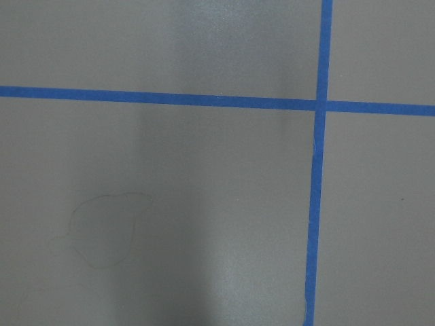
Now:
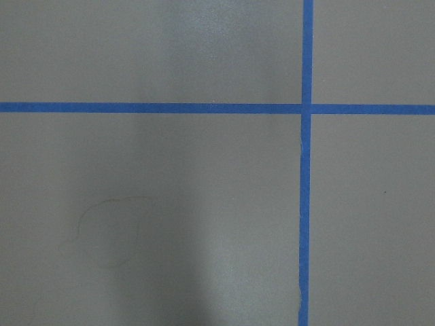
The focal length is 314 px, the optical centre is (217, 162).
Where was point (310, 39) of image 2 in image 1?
[328, 30]
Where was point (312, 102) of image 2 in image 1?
[328, 98]
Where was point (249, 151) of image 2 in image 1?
[257, 148]
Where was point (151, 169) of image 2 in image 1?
[150, 164]
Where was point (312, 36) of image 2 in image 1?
[330, 27]
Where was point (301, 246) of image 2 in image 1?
[309, 253]
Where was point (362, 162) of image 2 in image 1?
[379, 166]
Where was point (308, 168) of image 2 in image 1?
[320, 170]
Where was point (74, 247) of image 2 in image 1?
[64, 244]
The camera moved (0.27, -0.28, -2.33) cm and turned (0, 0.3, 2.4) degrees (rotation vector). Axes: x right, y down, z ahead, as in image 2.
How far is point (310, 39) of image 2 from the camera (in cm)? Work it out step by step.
In image 1: (328, 30)
Lens distortion: small
With the camera's turn undone = (328, 30) rotated by (0, -0.3, -2.4) degrees = (321, 26)
Disparity in y = 26 - 39 = -13 px
Pixels from centre = 26 - 162 = -136 px
Depth = (focal length * move down - pixels from centre * move ahead) / disparity = (314 * (-0.28) - (-136) * (-2.33)) / (-13) = (-87.92 - 316.88) / (-13) = -404.8 / (-13) = 31.1 cm
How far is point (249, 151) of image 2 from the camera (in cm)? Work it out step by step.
In image 1: (257, 148)
Lens distortion: small
With the camera's turn undone = (257, 148) rotated by (0, -0.3, -2.4) degrees = (255, 146)
Disparity in x = 255 - 249 = 6 px, too small to triangulate
Depth by eye: about 31.5 cm
